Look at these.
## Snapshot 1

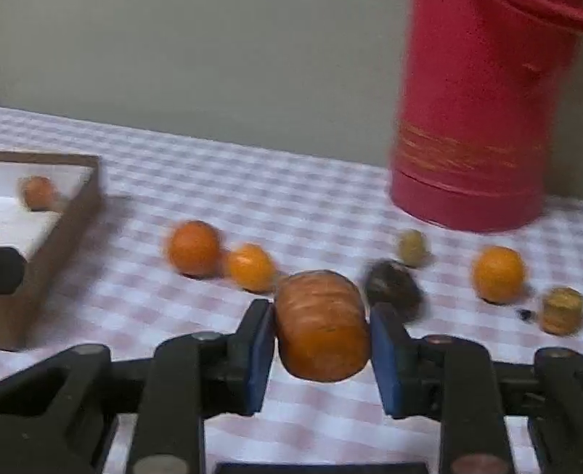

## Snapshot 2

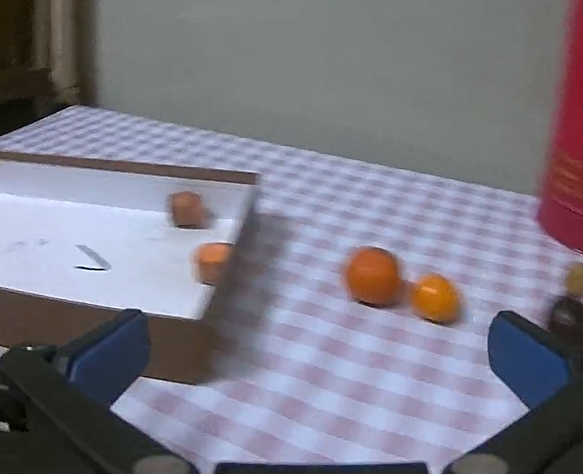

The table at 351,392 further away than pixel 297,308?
no
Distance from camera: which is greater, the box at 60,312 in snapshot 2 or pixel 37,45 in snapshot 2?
pixel 37,45 in snapshot 2
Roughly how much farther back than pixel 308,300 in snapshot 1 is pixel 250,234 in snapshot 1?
approx. 29.9 cm
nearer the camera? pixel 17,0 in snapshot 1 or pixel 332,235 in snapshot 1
pixel 332,235 in snapshot 1
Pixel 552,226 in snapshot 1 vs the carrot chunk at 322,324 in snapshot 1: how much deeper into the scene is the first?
approx. 33.3 cm
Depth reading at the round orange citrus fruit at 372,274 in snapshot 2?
approx. 35.6 cm
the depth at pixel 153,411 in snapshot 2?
approx. 27.3 cm
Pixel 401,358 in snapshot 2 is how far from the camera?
approx. 31.9 cm
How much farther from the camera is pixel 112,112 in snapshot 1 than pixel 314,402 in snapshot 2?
43.0 cm
